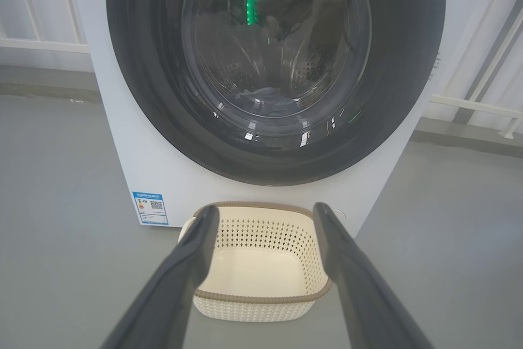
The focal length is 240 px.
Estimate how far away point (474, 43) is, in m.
1.095
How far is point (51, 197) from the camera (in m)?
0.601
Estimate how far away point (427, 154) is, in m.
1.167
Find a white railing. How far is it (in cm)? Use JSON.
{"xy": [60, 45], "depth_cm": 92.1}
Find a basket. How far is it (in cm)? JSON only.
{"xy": [265, 284], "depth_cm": 50.7}
